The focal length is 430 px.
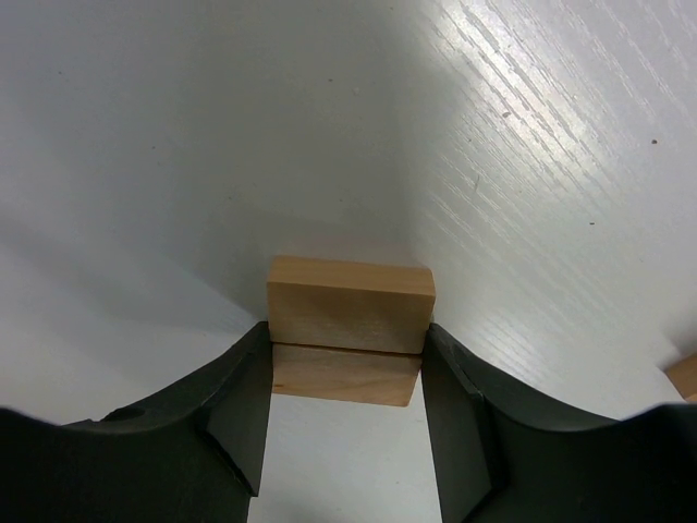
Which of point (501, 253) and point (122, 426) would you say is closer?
point (122, 426)

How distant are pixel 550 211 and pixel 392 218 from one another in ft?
0.15

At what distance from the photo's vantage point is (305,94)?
0.347 ft

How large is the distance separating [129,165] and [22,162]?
3.0 cm

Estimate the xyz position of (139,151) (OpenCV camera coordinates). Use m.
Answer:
(-0.059, -0.031, 0.115)

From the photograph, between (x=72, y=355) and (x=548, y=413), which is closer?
(x=548, y=413)

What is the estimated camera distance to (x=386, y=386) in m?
0.15

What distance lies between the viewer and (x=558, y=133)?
110mm

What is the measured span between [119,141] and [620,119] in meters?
0.13

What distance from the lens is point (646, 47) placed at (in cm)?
9.8

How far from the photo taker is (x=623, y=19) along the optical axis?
9.5 cm

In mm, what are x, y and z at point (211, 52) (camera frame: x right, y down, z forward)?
(-34, -51, 101)

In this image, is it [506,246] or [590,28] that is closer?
[590,28]

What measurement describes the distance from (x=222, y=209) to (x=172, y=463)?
0.08 metres

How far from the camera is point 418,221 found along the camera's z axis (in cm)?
12.6

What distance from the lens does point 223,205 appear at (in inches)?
4.89

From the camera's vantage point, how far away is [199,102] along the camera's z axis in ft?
0.35

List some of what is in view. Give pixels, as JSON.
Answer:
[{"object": "stray block", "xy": [685, 376]}]
